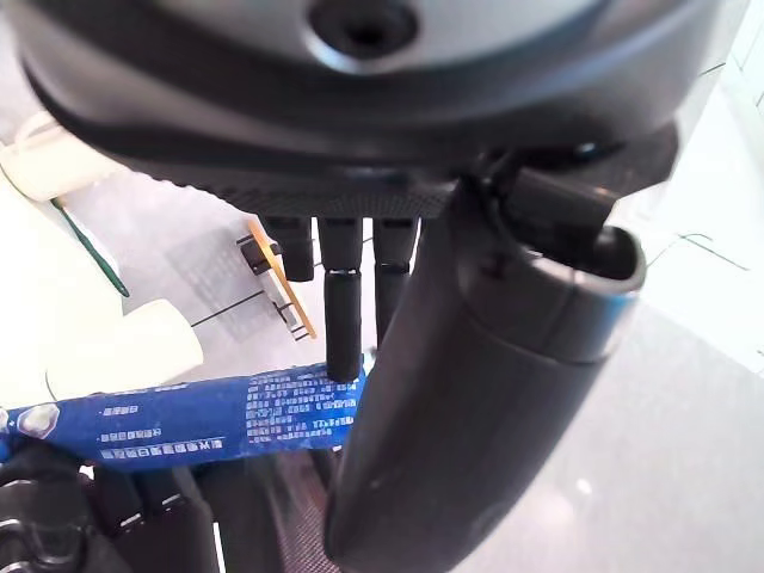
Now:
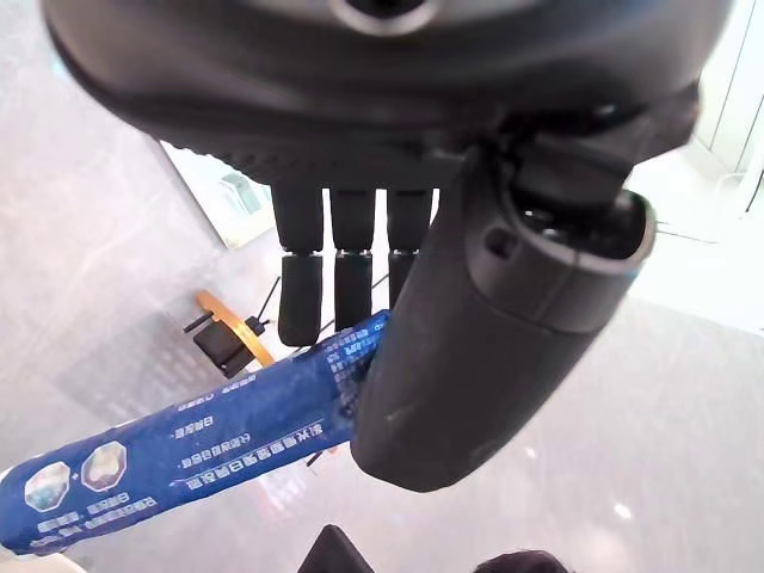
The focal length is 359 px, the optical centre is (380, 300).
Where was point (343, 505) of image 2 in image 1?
hidden
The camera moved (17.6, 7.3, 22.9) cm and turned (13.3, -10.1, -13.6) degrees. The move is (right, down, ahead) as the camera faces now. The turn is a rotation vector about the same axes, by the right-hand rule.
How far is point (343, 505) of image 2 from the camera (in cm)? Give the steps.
Same point in image 1: hidden, so can't triangulate
Depth ≈ 79.4 cm
